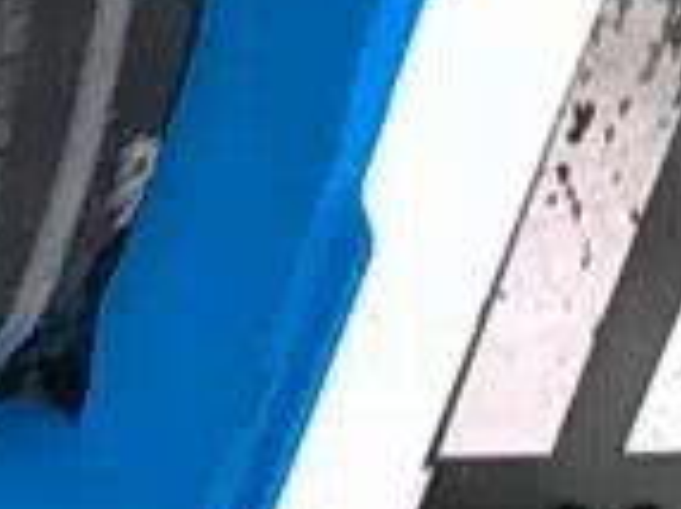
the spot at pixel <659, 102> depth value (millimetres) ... 2080
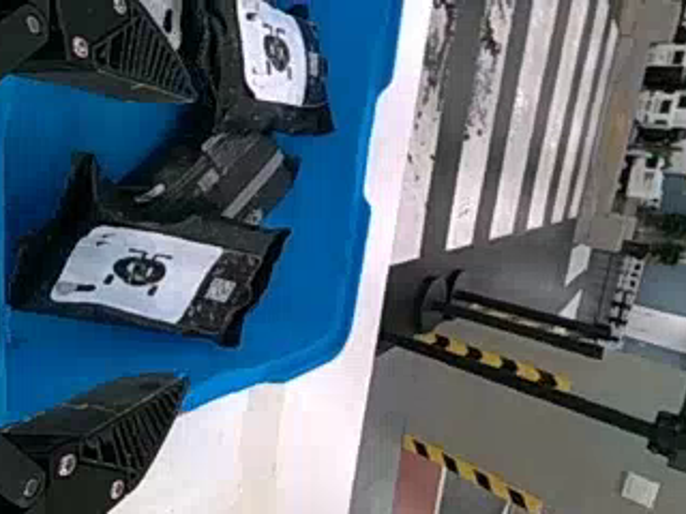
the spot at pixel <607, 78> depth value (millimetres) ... 5431
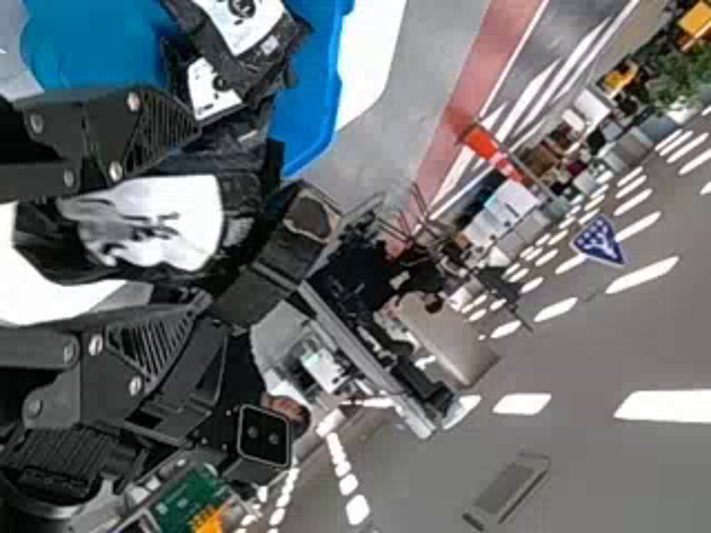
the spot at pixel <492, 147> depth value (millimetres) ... 4747
